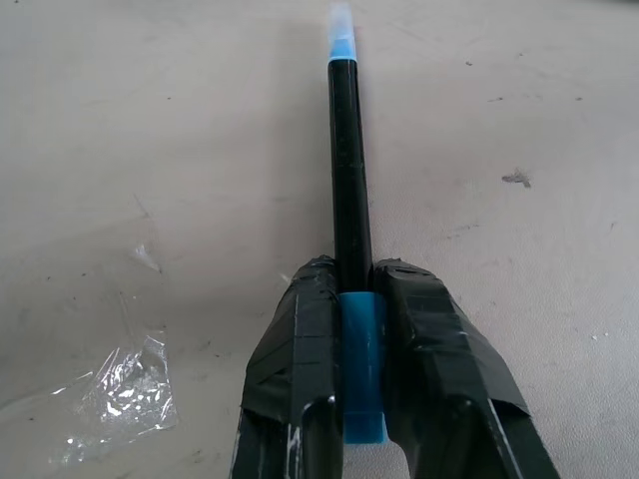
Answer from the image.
sensor-to-pixel [517, 284] distance:
0.10 m.
pixel [341, 267] camera range:
0.09 m.
pixel [613, 403] z-depth:
0.09 m.
pixel [569, 152]/pixel [61, 389] farther from lens:
Pixel [569, 152].
true distance pixel [341, 267] to pixel [313, 88]:
0.07 m.
pixel [313, 88] range from camera:
0.13 m.
pixel [198, 16] distance to camera:
0.14 m.
3D distance between pixel [198, 16] and pixel [517, 284]:
0.14 m.
